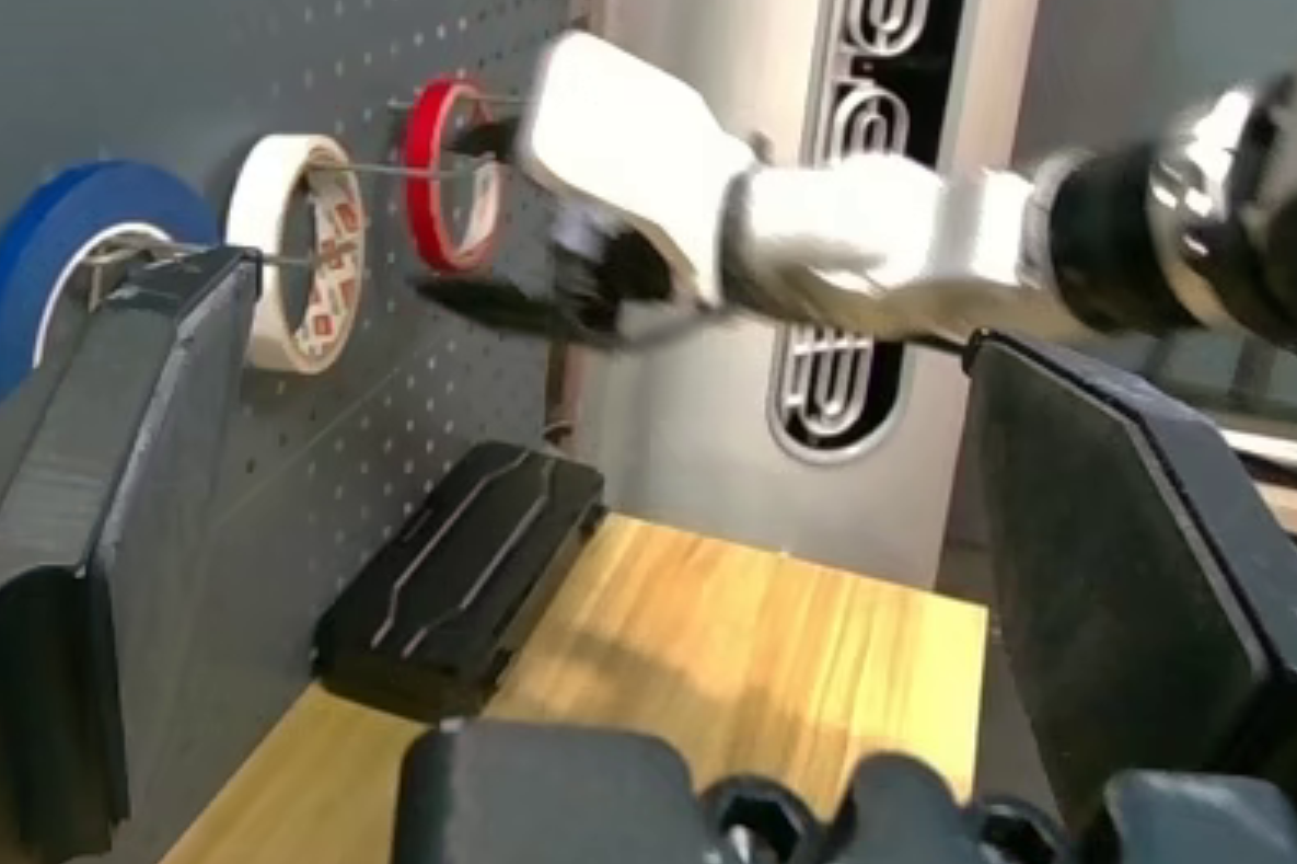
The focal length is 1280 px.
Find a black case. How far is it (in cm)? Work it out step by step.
Position in the image: (425, 632)
Opposite edges: (395, 537), (531, 623)
Span in pixels = sqrt((531 - 395)**2 + (623 - 537)**2) = 161 px
Actual span ~ 7.8 cm
Depth = focal length * actual span / span in pixels = 1280 * 7.8 / 161 = 62.0 cm
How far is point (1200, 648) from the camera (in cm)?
8.4
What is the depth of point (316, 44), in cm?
48.5
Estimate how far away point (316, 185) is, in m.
0.48
